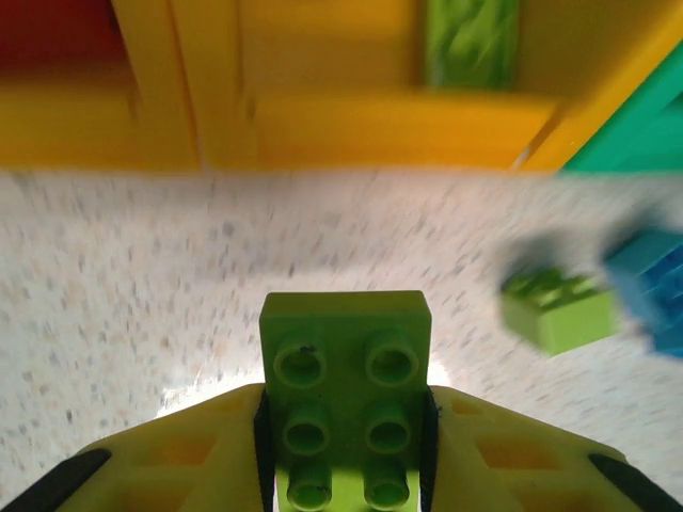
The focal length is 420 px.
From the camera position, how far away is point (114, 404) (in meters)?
0.164

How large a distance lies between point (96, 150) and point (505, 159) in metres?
0.125

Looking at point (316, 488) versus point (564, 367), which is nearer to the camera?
point (316, 488)

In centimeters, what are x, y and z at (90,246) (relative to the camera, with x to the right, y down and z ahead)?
(-9.2, -0.3, 15.1)

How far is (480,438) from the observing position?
6.8 cm

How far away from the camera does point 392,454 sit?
0.087 m

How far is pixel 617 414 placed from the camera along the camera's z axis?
21.3 centimetres

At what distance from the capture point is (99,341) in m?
0.158

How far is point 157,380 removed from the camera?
0.165m

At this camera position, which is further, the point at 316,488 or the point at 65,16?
the point at 65,16

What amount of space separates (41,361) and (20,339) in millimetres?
11

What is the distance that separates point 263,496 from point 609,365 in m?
0.198

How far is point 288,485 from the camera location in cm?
8.9

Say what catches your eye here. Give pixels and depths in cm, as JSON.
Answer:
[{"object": "light green lego", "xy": [344, 341], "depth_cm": 7.8}, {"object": "yellow containers", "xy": [352, 128], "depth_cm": 12.1}]

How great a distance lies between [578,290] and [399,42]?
0.118 m

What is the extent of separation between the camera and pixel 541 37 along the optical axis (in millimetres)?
138

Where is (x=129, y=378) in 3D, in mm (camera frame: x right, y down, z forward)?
(-84, 49, 163)

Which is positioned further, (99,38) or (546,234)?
(546,234)
